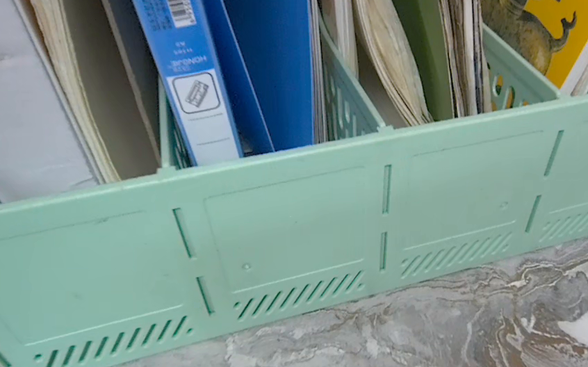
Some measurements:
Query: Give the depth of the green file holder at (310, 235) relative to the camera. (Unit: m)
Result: 0.198
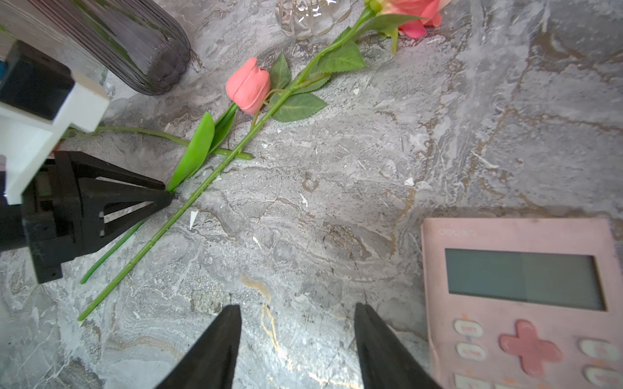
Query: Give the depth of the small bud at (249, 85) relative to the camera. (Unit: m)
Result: 0.204
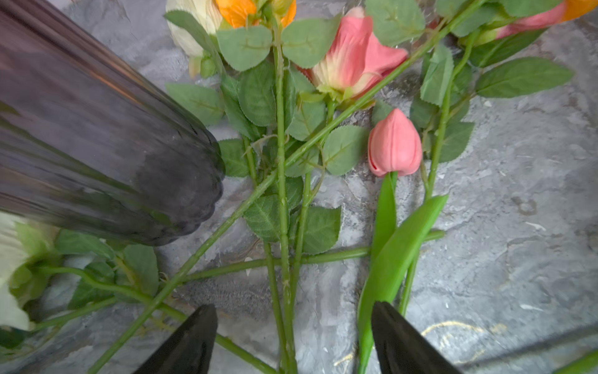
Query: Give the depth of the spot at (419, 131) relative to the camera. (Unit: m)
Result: 0.172
